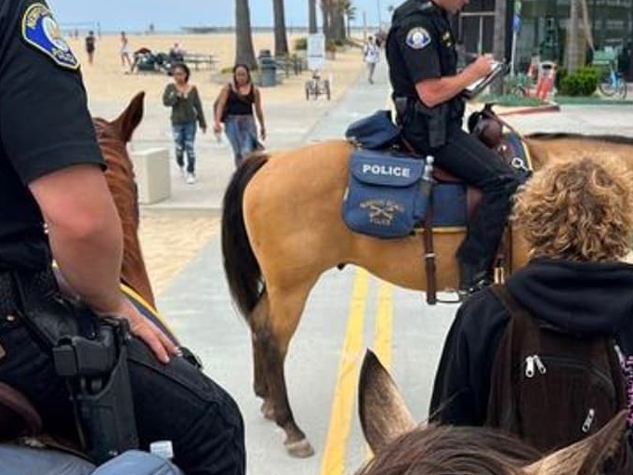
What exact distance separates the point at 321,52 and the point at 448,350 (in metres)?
34.0

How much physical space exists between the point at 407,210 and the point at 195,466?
3044 mm

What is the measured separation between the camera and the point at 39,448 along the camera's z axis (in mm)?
2102

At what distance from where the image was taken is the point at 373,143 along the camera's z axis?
5579 millimetres

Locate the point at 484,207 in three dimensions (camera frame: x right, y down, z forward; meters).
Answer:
(0.95, -0.17, 5.24)

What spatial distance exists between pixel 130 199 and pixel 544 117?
20.7 meters

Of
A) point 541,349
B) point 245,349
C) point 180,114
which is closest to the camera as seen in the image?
point 541,349

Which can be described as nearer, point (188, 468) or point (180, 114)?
point (188, 468)

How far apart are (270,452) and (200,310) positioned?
118 inches

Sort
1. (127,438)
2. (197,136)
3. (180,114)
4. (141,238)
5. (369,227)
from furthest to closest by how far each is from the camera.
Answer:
(197,136) > (180,114) > (141,238) > (369,227) > (127,438)

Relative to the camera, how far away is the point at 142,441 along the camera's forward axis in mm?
2436

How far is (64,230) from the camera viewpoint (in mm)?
2126

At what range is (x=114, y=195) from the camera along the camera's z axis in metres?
3.33

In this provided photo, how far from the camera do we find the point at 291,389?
21.0 ft

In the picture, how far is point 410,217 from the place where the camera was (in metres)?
5.34

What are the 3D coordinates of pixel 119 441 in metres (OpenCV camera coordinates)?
(-0.45, 0.47, 2.24)

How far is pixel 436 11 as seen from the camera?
5355 mm

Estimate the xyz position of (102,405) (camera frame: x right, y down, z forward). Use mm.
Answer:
(-489, 390, 2237)

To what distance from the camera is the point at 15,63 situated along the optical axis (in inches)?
78.2

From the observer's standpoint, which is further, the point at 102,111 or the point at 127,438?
the point at 102,111

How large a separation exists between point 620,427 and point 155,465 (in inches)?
36.5

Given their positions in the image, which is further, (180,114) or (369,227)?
(180,114)
